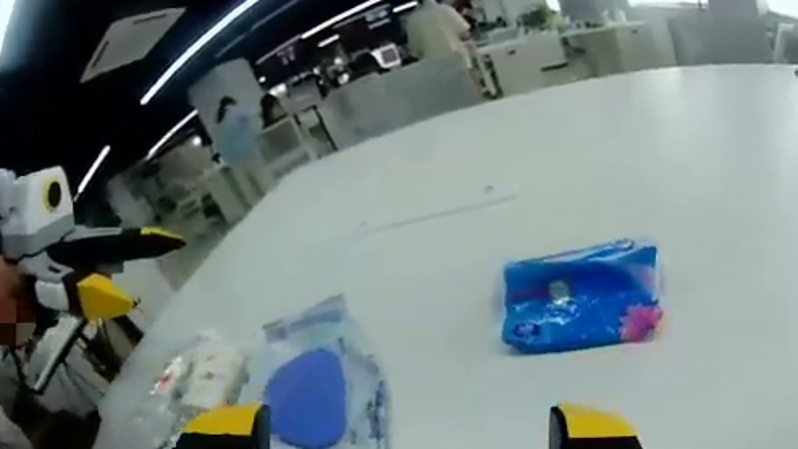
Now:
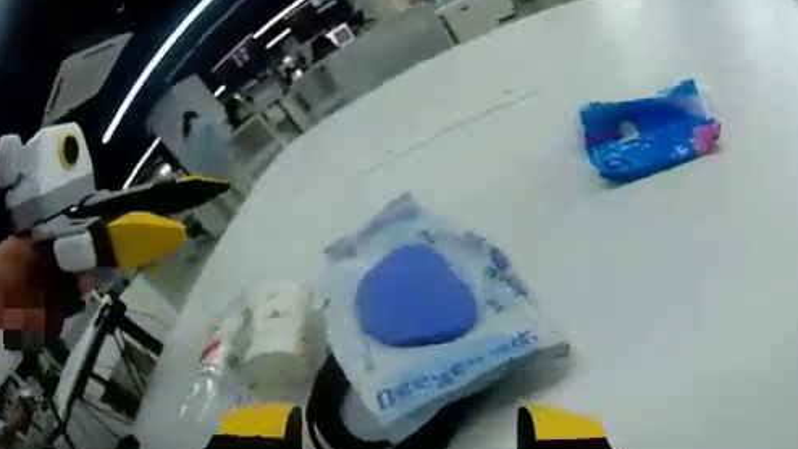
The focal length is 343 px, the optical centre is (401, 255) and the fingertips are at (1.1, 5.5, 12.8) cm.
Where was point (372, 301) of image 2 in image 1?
[277, 393]
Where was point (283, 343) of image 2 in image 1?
[211, 401]
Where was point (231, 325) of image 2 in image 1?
[178, 370]
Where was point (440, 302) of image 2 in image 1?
[321, 415]
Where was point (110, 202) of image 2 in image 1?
[87, 242]
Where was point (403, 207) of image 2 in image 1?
[332, 308]
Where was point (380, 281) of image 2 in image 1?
[289, 377]
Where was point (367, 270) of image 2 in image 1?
[285, 361]
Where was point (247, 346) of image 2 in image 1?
[186, 392]
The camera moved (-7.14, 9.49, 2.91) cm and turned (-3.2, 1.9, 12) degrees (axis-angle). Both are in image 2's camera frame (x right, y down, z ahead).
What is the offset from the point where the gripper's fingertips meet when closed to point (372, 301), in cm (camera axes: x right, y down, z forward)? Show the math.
Match in image 1: (277, 393)
Lens distortion: too large to triangulate
Depth by eye ≈ 24.2 cm
Right of the camera = (x - centre x) · depth / focal length = (372 - 401) · 24.2 / 343 = -2.0 cm
Down from the camera = (y - centre y) · depth / focal length = (301 - 255) · 24.2 / 343 = 3.2 cm
From the fingertips = (right, down, depth) - fingertips = (-2.0, 3.2, 24.2) - (1.1, 5.5, 12.8) = (-3.1, -2.3, 11.4) cm
Between the fingers? no
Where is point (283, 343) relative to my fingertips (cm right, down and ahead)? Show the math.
Match in image 1: (211, 401)
Lens distortion: too large to triangulate
Depth by eye ≈ 24.0 cm
Right of the camera ≈ -8.9 cm
Down from the camera ≈ 6.6 cm
From the fingertips = (right, down, depth) - fingertips = (-8.9, 6.6, 24.0) - (1.1, 5.5, 12.8) = (-10.0, 1.1, 11.2) cm
Between the fingers? no
